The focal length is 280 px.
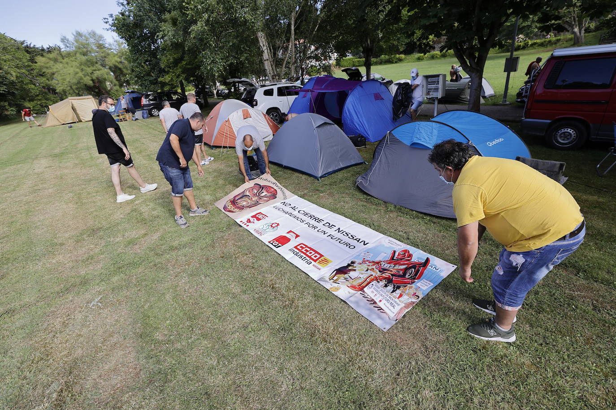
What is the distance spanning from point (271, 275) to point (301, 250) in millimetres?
618

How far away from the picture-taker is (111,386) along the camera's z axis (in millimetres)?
2402

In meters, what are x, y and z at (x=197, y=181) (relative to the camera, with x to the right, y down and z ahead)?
(-2.81, -0.61, 7.11)

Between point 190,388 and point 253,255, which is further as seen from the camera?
point 253,255

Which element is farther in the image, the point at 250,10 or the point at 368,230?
the point at 250,10

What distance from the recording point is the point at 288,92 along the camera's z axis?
1280cm

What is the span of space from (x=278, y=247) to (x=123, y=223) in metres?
3.21

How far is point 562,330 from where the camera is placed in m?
2.54

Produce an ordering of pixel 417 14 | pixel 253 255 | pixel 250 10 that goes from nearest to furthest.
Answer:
pixel 253 255 → pixel 417 14 → pixel 250 10

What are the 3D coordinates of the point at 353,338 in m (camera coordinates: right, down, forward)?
(0.43, 1.27, 2.66)

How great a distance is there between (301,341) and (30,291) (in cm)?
364

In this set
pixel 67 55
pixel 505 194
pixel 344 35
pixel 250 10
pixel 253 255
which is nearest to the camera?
pixel 505 194

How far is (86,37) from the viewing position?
38.4 m

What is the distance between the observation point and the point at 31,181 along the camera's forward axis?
8039 millimetres

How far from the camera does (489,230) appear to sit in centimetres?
215

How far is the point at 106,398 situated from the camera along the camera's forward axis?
7.60 ft

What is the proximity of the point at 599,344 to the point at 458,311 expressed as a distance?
107 centimetres

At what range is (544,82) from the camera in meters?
6.48

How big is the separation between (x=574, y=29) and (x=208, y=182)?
4181 cm

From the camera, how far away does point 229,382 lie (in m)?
2.36

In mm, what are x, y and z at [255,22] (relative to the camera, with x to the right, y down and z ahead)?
(-2275, -7888, 12094)

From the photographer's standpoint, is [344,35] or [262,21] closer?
[262,21]

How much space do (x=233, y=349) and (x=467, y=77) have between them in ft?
55.8
